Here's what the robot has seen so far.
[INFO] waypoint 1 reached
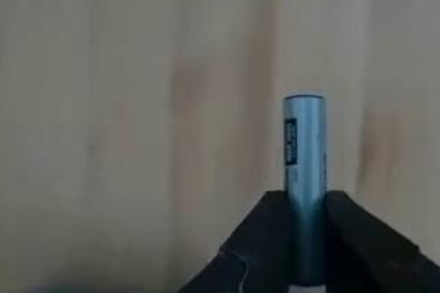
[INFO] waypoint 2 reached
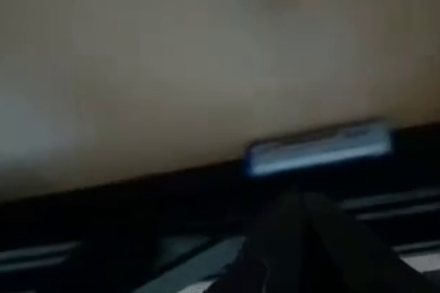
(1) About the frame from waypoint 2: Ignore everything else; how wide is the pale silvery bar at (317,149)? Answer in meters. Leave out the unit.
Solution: 0.010
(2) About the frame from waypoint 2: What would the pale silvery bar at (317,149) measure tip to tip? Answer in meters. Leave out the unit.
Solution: 0.043
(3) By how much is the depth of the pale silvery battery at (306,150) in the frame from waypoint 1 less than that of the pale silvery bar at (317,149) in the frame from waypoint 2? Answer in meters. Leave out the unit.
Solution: 0.027
